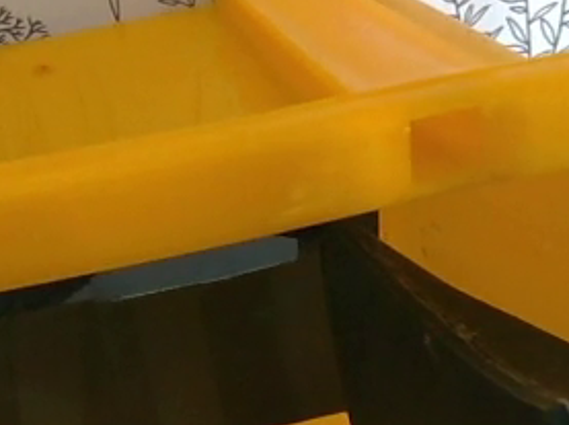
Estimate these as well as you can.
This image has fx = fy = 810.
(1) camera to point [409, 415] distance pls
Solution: roughly 11.0 centimeters
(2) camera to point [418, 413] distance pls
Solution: roughly 10.7 centimeters
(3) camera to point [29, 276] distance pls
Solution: roughly 7.0 centimeters
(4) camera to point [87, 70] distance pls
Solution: roughly 12.1 centimeters
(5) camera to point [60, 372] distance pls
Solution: roughly 15.8 centimeters
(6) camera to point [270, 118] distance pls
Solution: roughly 7.2 centimeters
